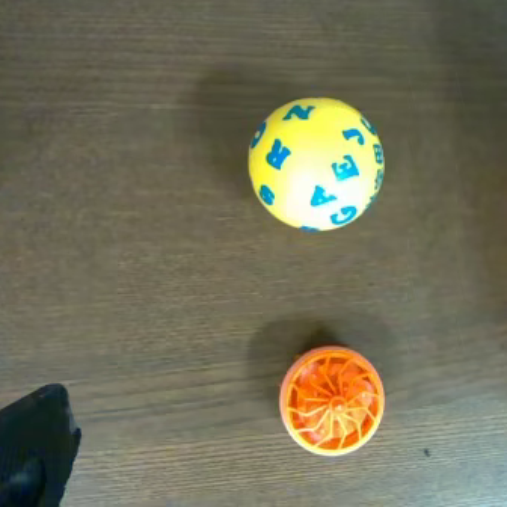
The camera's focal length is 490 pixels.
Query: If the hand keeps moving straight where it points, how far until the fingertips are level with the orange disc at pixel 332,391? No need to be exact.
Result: 0.11 meters from the fingertips.
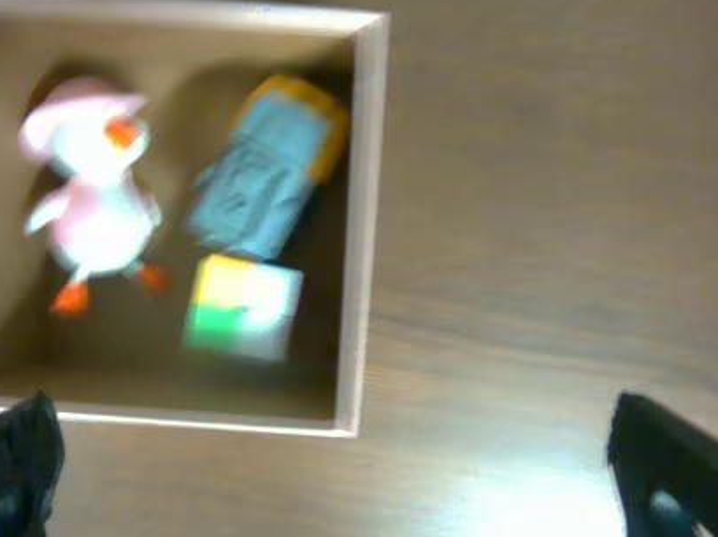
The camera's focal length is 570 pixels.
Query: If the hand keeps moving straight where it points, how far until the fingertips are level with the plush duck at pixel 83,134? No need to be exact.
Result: 0.23 meters from the fingertips.
